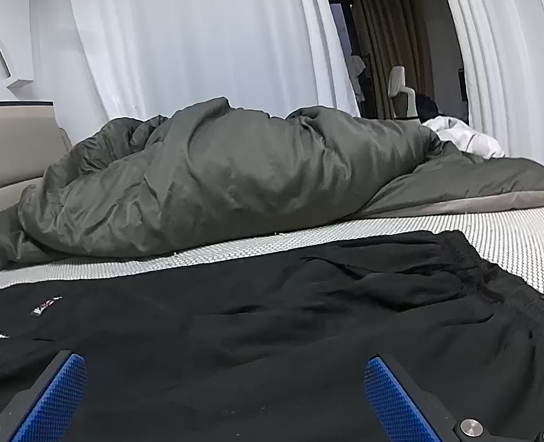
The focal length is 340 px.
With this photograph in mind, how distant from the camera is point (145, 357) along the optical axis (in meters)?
0.241

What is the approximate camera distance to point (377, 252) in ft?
1.377

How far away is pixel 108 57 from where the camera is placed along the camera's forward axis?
1800 mm

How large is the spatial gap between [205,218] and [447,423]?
672mm

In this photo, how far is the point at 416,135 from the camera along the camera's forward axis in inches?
33.97

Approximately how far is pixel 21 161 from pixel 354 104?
6.482 feet

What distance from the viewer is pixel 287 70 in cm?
190.5

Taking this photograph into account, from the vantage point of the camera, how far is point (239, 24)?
1799 millimetres

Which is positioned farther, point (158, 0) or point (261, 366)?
point (158, 0)

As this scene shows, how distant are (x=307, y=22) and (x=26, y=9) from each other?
1.947 meters

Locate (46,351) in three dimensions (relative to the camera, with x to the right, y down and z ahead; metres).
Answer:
(-0.204, 0.117, 0.241)

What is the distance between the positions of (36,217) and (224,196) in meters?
0.540

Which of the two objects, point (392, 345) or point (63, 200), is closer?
point (392, 345)

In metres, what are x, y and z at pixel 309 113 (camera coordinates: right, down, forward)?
(0.098, -0.269, 0.816)

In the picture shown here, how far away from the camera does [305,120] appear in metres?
0.795

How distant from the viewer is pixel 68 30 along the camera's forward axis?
1712mm

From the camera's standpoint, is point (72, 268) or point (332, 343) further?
point (72, 268)
